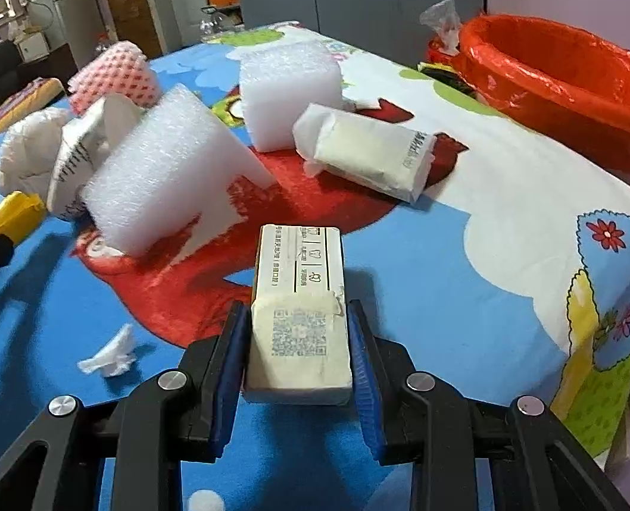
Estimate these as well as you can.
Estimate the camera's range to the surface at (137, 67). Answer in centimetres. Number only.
23
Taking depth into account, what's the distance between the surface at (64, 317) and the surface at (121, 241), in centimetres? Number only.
5
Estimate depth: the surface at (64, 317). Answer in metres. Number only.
0.15
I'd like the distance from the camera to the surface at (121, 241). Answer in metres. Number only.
0.17
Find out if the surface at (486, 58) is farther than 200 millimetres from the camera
Yes
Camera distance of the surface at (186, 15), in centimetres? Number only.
264
